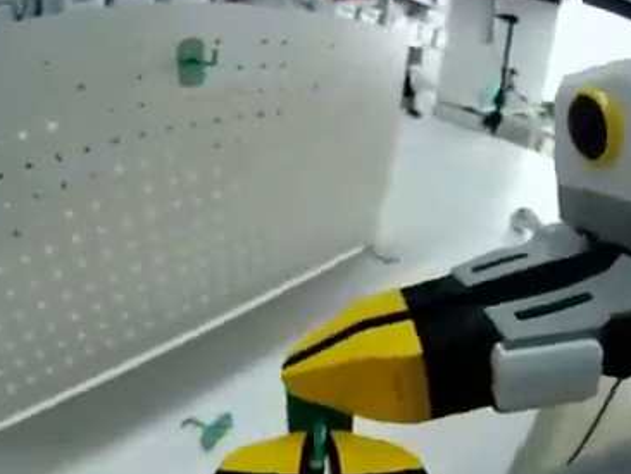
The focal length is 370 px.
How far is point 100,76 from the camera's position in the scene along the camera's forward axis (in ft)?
0.769

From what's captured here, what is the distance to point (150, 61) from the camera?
25.9cm

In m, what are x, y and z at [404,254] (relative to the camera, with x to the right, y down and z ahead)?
(0.158, 0.030, 0.641)

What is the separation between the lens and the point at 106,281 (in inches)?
12.30

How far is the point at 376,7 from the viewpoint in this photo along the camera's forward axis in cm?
320.5

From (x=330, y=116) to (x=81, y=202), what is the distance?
0.304 m

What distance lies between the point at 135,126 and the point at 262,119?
14.1cm

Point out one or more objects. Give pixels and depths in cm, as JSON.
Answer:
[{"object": "green hook", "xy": [309, 423], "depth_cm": 12.1}, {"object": "white pegboard", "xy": [102, 187], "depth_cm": 27.6}]

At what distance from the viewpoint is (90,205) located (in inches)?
10.78

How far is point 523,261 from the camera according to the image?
124 mm

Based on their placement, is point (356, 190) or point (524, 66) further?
point (524, 66)

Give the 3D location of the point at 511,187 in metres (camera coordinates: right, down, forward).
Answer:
(0.627, -0.169, 1.053)

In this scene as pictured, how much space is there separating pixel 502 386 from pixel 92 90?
312mm

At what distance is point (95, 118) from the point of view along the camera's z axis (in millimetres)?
246

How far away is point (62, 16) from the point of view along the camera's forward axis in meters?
0.187

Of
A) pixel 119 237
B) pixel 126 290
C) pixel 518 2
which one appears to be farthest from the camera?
pixel 518 2

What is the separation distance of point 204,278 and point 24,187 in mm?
230

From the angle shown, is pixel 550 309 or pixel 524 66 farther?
pixel 524 66
